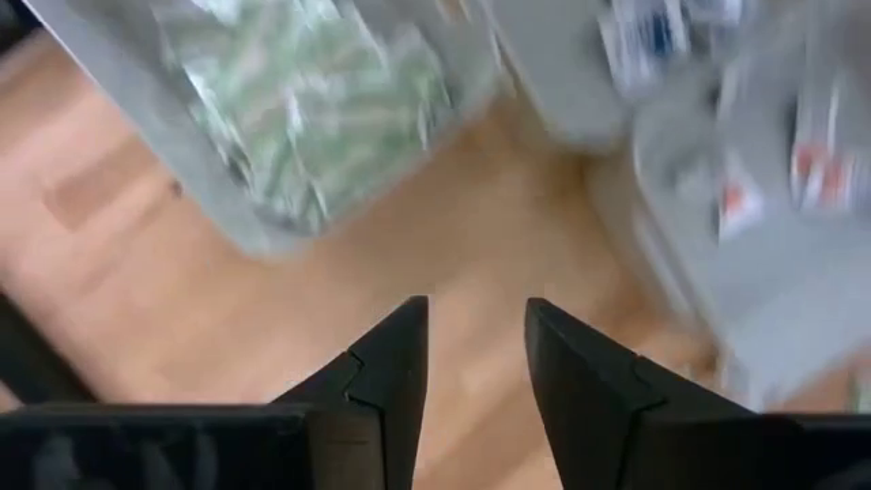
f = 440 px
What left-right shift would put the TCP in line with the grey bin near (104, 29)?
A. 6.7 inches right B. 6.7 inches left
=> B. 6.7 inches left
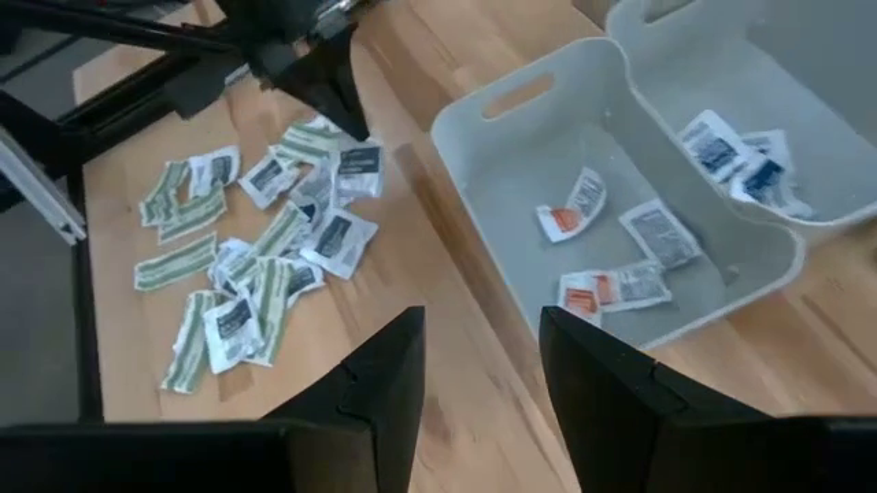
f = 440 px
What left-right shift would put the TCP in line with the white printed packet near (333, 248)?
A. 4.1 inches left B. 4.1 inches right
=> A. 4.1 inches left
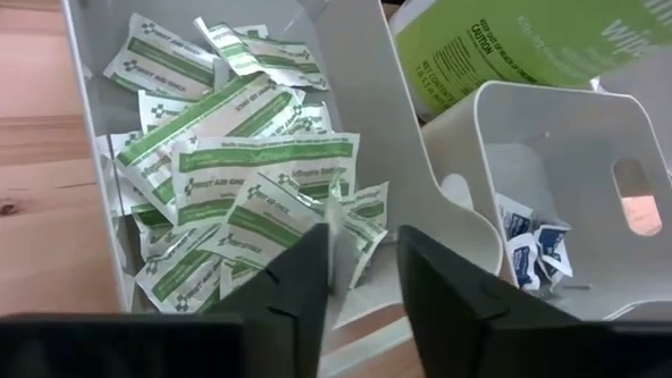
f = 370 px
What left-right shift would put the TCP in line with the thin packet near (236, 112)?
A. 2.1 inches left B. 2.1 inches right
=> A. 2.1 inches left
